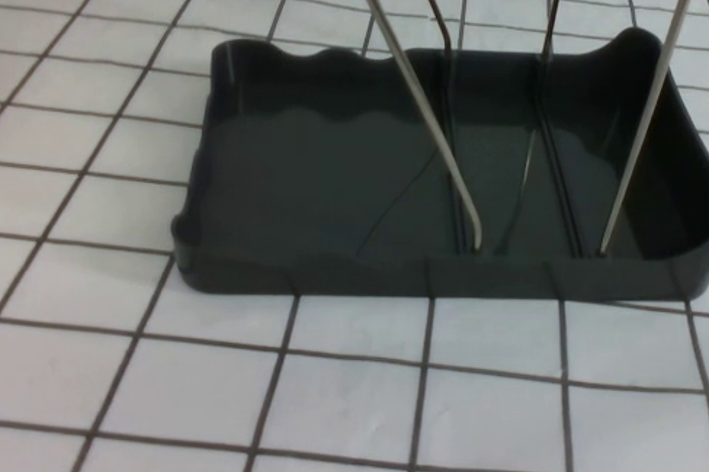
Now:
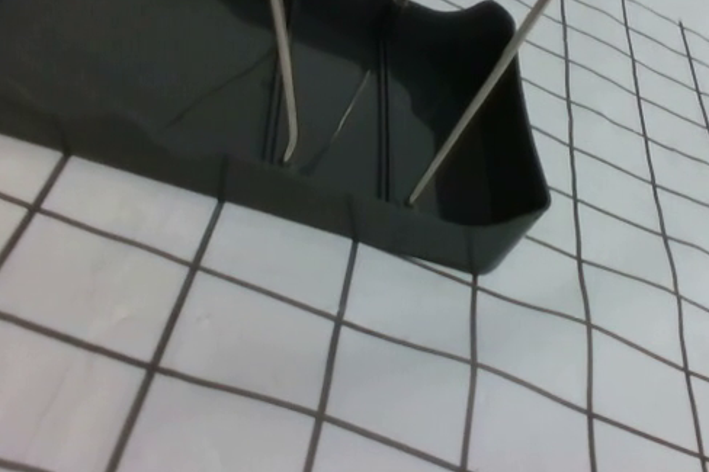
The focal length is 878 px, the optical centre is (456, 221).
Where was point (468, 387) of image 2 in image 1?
[708, 417]
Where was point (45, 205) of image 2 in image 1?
[291, 345]
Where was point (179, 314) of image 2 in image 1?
[422, 413]
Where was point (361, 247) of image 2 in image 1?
[567, 305]
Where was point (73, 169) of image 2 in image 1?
[305, 307]
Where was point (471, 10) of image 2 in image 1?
[613, 43]
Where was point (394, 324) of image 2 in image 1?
[618, 372]
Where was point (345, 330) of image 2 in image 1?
[572, 390]
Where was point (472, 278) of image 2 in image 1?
[685, 305]
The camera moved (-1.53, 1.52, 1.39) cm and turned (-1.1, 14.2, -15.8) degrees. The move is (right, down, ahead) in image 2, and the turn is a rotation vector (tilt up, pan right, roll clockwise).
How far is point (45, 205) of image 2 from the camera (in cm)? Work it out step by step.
In image 1: (291, 345)
Lens distortion: small
Without the rotation = (291, 345) rotated by (1.1, -14.2, 15.8) degrees = (24, 253)
Disparity in y = 253 − 205 = 48 px
Pixels from centre = 253 − 221 = 32 px
Depth = (focal length × move down − pixels from centre × move ahead) ÷ disparity = (878 × 1.52 − 32 × 1.39) ÷ 48 = (1334.56 − 44.48) ÷ 48 = 1290.08 ÷ 48 = 26.9 cm
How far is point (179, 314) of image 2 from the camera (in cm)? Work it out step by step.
In image 1: (422, 413)
Lens distortion: small
Without the rotation = (422, 413) rotated by (1.1, -14.2, 15.8) degrees = (148, 356)
Disparity in y = 356 − 314 = 42 px
Pixels from centre = 356 − 221 = 135 px
Depth = (focal length × move down − pixels from centre × move ahead) ÷ disparity = (878 × 1.52 − 135 × 1.39) ÷ 42 = (1334.56 − 187.65) ÷ 42 = 1146.91 ÷ 42 = 27.3 cm
